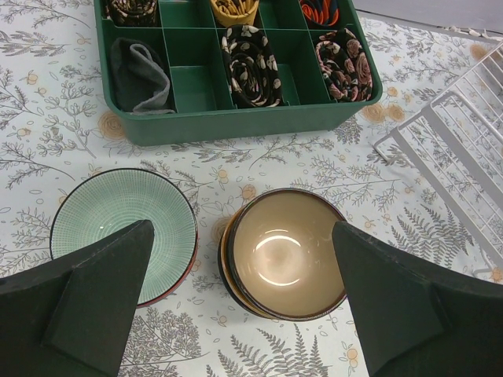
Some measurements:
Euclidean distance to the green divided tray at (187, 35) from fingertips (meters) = 0.286
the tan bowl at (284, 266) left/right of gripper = right
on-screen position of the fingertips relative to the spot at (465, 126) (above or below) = below
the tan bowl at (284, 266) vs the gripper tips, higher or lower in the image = lower
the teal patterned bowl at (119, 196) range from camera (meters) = 0.276
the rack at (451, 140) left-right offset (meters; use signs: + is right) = 0.230
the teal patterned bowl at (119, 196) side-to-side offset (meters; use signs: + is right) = -0.112
